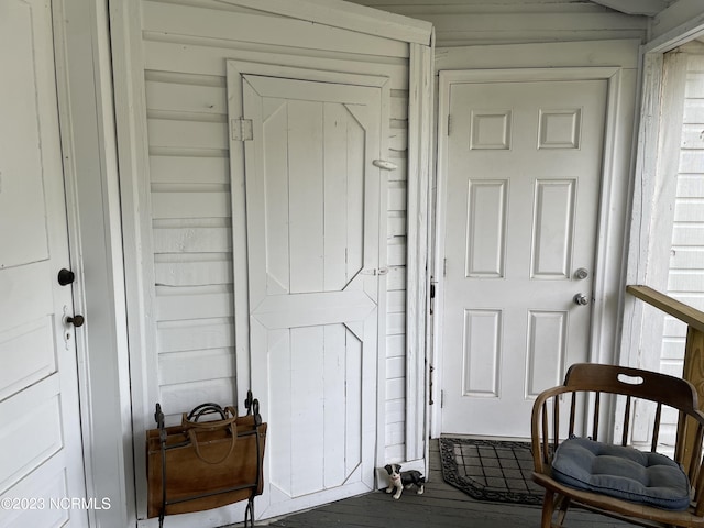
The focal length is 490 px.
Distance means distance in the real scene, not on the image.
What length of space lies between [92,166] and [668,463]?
7.18 ft

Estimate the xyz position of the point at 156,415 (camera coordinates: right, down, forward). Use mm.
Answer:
(-717, 555, 1783)

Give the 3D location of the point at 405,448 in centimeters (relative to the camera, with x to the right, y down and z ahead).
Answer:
(26, 91, 240)

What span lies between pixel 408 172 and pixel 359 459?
137cm

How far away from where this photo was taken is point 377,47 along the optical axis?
2105mm

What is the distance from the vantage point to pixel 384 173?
7.15ft

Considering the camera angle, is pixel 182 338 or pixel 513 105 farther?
pixel 513 105

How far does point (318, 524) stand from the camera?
2.11 metres

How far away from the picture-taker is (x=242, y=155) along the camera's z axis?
1920 mm

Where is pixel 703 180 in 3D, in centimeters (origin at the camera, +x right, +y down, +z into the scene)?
(177, -42, 244)

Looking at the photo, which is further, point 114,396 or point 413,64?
point 413,64

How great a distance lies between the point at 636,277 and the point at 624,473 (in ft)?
4.40

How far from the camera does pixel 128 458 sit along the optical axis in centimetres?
186

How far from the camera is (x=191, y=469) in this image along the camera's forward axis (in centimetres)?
175

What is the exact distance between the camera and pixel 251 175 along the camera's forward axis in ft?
6.37

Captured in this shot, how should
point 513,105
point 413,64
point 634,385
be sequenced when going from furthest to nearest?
point 513,105
point 413,64
point 634,385

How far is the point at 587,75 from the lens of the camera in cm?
249

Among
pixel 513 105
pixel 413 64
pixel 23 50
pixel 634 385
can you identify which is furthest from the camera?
pixel 513 105

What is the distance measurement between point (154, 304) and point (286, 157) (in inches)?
30.7

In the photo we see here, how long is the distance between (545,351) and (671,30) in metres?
1.69

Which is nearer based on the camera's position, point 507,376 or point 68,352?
point 68,352

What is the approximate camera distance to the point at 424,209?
2.28 m

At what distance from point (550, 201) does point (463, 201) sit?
0.46 m
